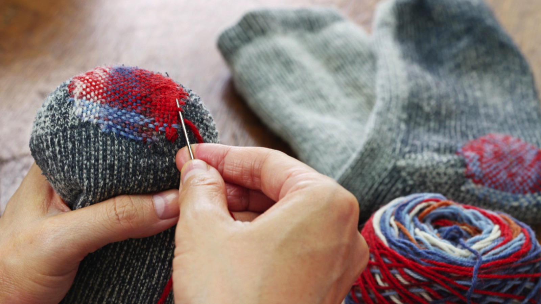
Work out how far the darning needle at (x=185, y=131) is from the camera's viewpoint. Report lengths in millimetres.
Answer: 301 mm from the camera.
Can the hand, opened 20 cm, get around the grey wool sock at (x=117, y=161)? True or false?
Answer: true
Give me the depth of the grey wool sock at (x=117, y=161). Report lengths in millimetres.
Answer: Close to 293 mm.
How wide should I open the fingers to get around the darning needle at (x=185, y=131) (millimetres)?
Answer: 2 mm, roughly.
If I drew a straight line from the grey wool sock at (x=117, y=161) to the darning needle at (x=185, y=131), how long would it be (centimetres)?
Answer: Around 3.6 cm, point to point.
